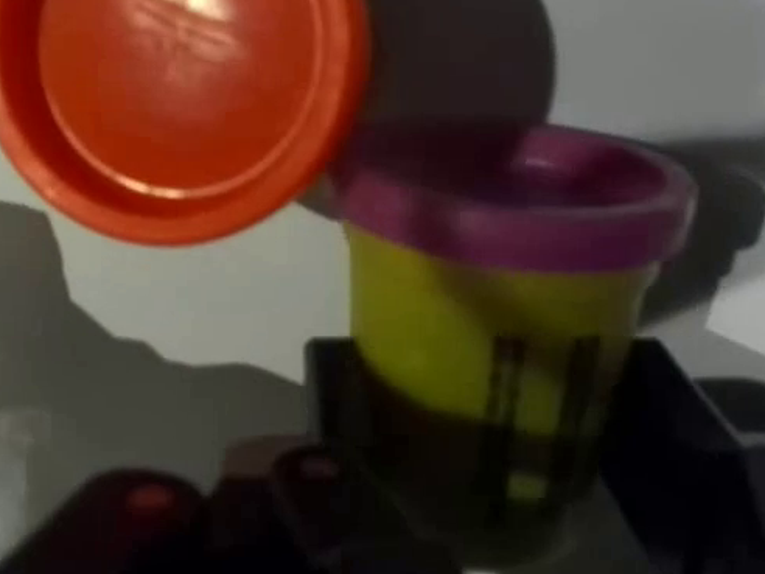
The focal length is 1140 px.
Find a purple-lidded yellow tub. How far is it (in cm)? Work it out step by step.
Position in the image: (499, 311)
Endpoints: (348, 275), (618, 379)
Size in pixels = sqrt((618 - 348)^2 + (379 - 275)^2) = 289 px
Actual size ≈ 3.9 cm
Depth = focal length * actual size / size in pixels = 1140 * 3.9 / 289 = 15.4 cm
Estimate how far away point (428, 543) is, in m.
0.105
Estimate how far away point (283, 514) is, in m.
0.117
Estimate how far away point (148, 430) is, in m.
0.216
